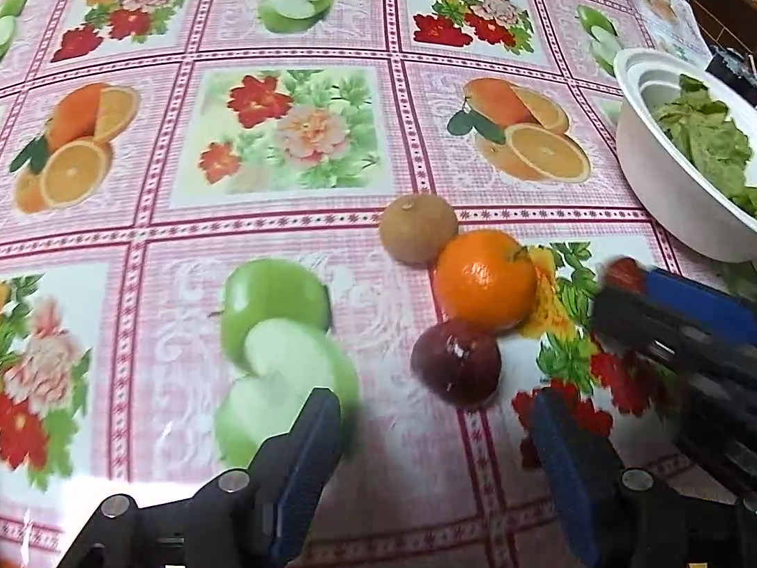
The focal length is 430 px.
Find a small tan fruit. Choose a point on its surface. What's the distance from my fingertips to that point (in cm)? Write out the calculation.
Where the fingertips would meet: pixel (433, 398), depth ≈ 13.1 cm
Small tan fruit: pixel (419, 224), depth ≈ 14.9 cm
Ahead = object depth - fingertip depth = 14.9 - 13.1 = 1.8 cm
Right of the fingertips ≈ -0.5 cm
Down from the fingertips ≈ -5.6 cm
Total distance = sqrt(ahead^2 + right^2 + down^2) = sqrt(1.8^2 + (-0.5)^2 + (-5.6)^2) = 5.9 cm
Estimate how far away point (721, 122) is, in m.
0.188
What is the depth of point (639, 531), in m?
0.060
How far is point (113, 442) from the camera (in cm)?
10.7
